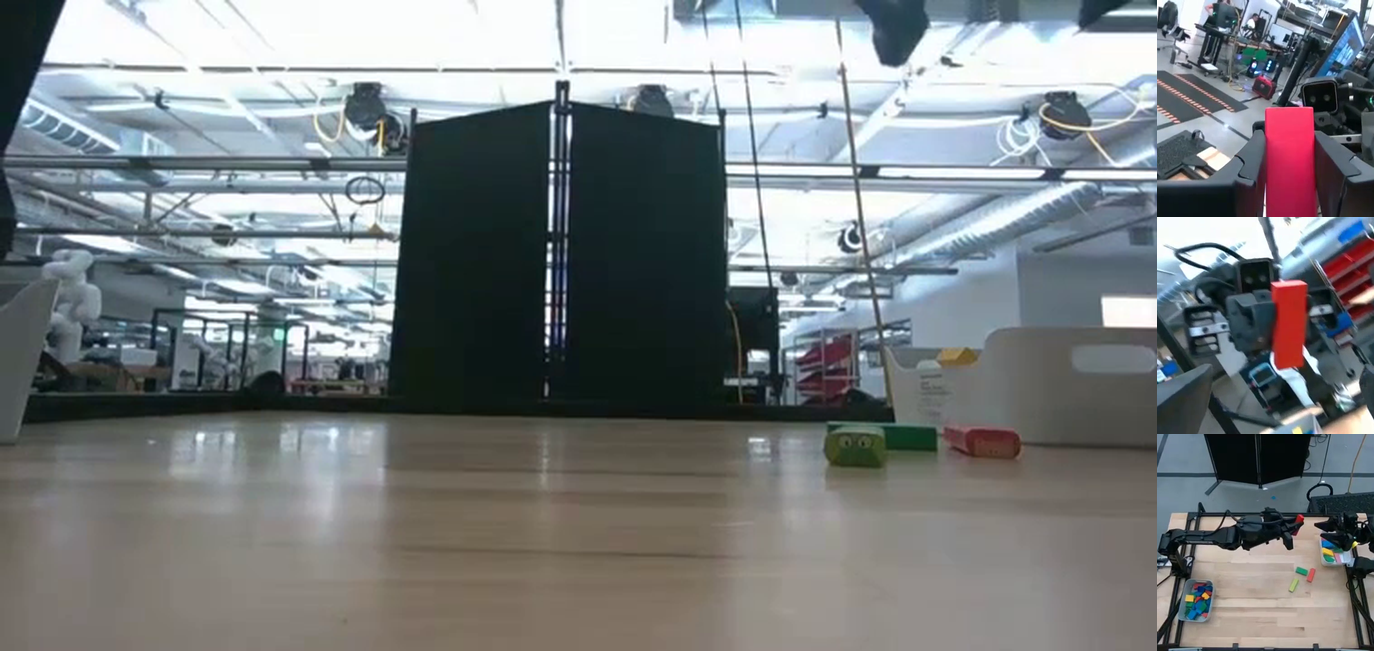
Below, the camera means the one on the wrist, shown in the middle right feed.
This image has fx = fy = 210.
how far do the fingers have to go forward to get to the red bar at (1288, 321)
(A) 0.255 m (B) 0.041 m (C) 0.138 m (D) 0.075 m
(D) 0.075 m
